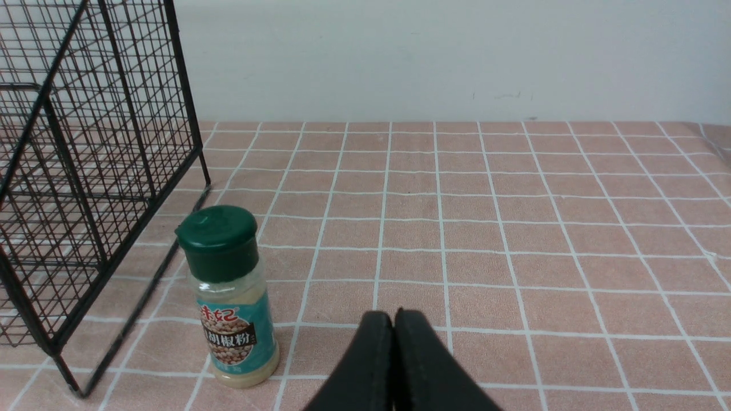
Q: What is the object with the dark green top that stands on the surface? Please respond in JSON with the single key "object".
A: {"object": "spice jar"}
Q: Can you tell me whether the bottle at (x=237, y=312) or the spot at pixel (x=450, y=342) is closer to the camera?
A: bottle at (x=237, y=312)
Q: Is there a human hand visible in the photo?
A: No, there is not.
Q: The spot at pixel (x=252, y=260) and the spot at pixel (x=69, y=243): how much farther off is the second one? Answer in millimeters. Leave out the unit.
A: 159
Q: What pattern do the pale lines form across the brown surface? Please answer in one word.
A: Grid
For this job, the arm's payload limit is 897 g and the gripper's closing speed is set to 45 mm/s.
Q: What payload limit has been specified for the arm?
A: 897 g
